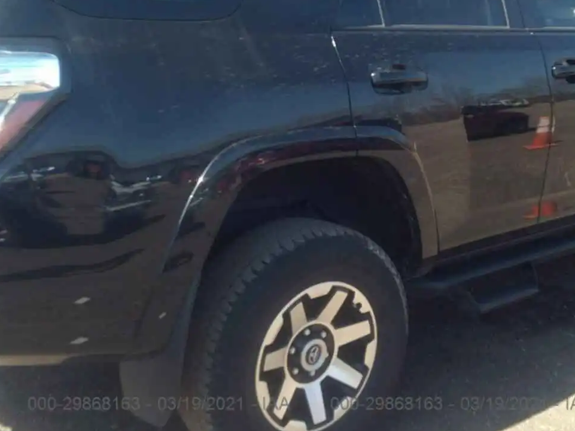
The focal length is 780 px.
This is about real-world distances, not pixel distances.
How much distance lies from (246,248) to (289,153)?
33 cm

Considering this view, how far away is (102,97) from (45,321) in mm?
626

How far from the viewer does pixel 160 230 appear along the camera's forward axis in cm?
221

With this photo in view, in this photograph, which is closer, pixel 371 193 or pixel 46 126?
pixel 46 126

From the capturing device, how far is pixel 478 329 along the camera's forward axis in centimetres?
388

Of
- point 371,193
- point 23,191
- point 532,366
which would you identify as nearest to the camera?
point 23,191

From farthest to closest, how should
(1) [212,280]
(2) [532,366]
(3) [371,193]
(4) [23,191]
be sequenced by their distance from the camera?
(2) [532,366], (3) [371,193], (1) [212,280], (4) [23,191]

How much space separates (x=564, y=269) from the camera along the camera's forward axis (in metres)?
4.64

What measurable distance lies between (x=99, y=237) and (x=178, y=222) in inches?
8.9

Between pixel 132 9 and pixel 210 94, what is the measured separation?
0.32 m

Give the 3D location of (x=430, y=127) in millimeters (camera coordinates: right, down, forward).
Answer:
(516, -319, 2795)

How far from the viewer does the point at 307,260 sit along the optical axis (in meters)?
2.51

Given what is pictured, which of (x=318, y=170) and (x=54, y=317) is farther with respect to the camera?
(x=318, y=170)

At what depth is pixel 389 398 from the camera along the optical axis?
2.91 meters

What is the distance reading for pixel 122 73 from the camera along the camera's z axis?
214cm

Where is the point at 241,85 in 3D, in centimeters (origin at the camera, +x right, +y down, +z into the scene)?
(-14, -39, 234)

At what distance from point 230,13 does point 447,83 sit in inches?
35.7

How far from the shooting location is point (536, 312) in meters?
4.03

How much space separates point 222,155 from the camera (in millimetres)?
2278

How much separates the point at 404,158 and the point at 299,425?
973 mm

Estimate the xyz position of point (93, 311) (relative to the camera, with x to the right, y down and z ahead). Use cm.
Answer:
(-53, 26, 219)

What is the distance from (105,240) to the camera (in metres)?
2.14

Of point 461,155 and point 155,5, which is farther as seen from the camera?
point 461,155
